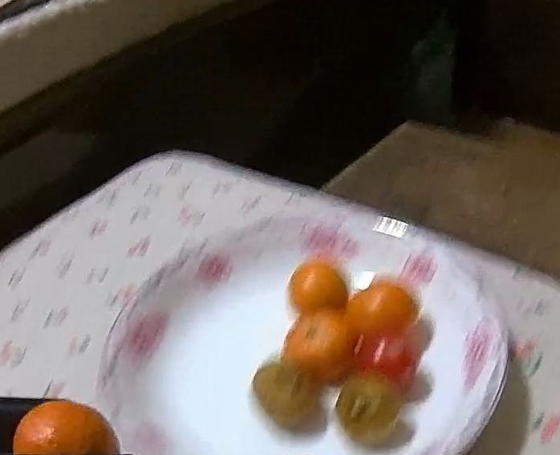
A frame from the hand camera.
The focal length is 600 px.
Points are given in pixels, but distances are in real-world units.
Could you work out the distance between pixel (176, 141) and pixel (487, 447)? A rough figure will do. Don't use digits.
Answer: Forty-three centimetres
I'd like the distance from the camera to pixel (487, 447). A rough figure will do. Don't use digits.
Answer: Twenty-four centimetres
Guess how far pixel (176, 141) is from the lens. A rough figure will do. Don't use digits.
Answer: Fifty-eight centimetres
Assess if pixel (519, 169) is at a larger distance from the camera than pixel (444, 75).
Answer: No
depth of pixel (487, 217)
A rough figure will do. Don't use digits.
Answer: Forty centimetres
Give me the range from the camera to pixel (455, 428). A rough figure will do. Don't use digits.
Answer: Twenty-two centimetres
how far is pixel (487, 217) from pixel (490, 265) in real life
A rough figure will do. Don't use digits.
Answer: Eight centimetres
What's the depth of pixel (490, 265) in this frame? A rough figure will do. Don't use digits.
Answer: Thirty-three centimetres
